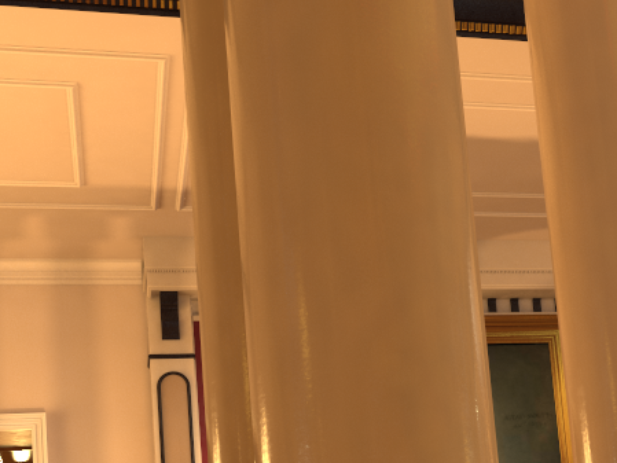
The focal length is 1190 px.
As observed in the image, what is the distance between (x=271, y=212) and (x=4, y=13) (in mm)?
6236

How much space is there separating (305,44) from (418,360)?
48 cm

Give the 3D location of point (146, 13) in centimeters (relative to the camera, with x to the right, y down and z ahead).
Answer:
(-83, -109, 690)

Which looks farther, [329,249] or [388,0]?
[388,0]

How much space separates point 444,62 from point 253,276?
43 cm

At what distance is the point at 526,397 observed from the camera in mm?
11137

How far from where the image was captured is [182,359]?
1072cm

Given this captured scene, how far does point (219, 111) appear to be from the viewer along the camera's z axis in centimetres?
269

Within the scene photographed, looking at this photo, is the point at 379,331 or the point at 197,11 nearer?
the point at 379,331

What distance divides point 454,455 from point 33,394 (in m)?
9.58

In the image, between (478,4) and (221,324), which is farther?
(478,4)

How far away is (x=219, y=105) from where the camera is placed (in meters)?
2.70

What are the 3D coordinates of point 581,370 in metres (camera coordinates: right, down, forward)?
(0.62, 0.30, 2.68)

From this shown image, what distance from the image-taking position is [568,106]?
2.87 meters

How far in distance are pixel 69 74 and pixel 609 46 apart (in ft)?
19.2

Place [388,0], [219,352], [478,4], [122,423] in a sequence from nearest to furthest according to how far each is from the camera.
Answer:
[388,0], [219,352], [478,4], [122,423]

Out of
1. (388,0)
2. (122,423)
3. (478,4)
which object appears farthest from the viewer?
(122,423)

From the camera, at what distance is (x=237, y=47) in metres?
1.89

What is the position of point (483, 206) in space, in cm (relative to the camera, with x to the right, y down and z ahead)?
(148, -23, 1054)

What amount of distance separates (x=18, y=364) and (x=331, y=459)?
964cm

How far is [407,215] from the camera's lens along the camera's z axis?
1700mm

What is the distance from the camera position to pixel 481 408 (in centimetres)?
167

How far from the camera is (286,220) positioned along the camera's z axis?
5.66 ft
